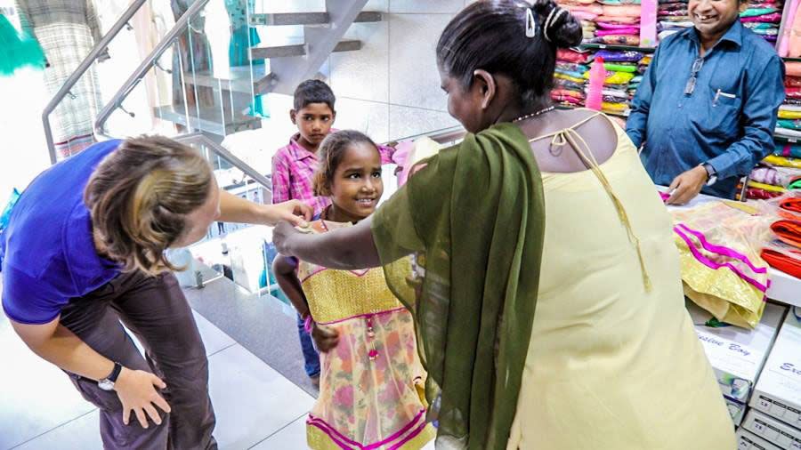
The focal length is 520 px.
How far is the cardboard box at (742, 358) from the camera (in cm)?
122.9
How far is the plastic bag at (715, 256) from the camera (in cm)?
128.4
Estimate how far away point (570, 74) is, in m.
3.57
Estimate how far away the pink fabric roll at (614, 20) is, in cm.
320.5
